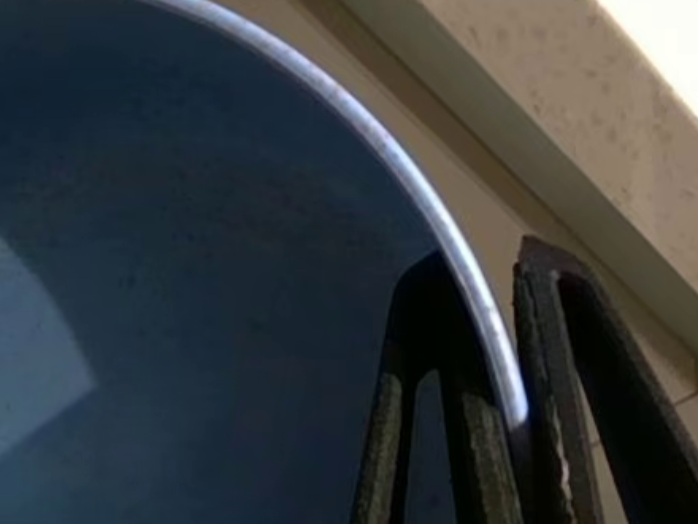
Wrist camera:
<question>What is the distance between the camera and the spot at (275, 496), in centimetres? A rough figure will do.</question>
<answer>about 16 cm</answer>
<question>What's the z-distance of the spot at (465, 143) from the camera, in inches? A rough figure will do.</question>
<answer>about 14 in</answer>
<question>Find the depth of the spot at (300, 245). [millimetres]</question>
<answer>about 155 mm</answer>
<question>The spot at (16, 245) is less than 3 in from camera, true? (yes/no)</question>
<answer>no</answer>
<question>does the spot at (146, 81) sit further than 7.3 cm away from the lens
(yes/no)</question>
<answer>yes</answer>
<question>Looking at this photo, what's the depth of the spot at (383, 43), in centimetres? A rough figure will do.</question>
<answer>about 33 cm</answer>
